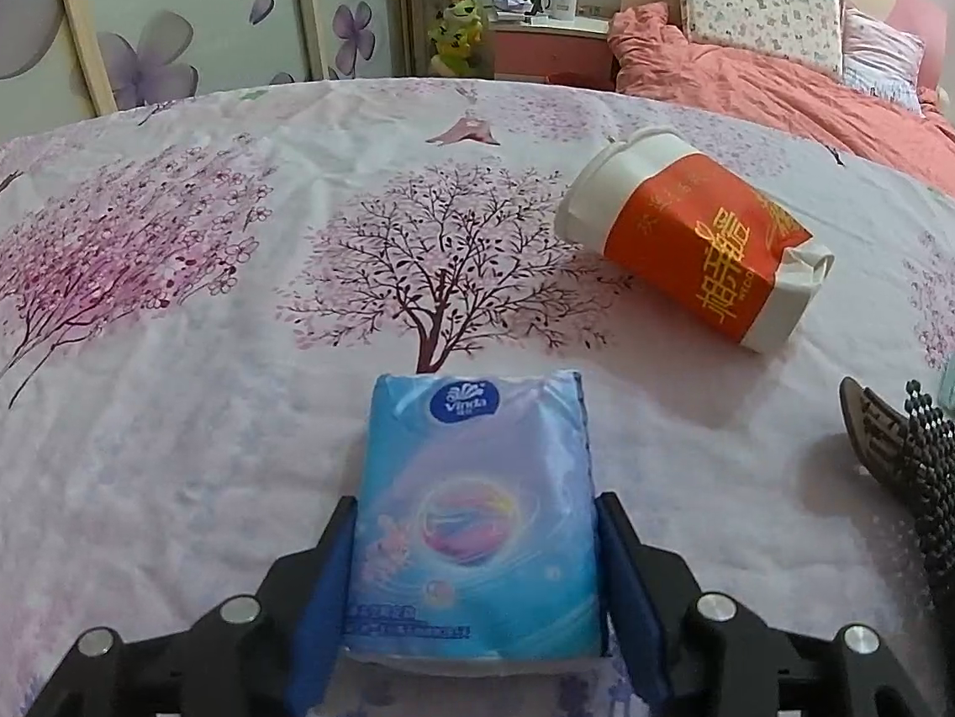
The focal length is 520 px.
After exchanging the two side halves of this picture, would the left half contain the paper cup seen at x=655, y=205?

yes

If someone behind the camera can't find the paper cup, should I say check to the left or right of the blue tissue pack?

right

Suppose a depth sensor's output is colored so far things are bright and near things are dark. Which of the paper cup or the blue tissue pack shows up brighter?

the paper cup

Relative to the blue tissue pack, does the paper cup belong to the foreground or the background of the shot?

the background

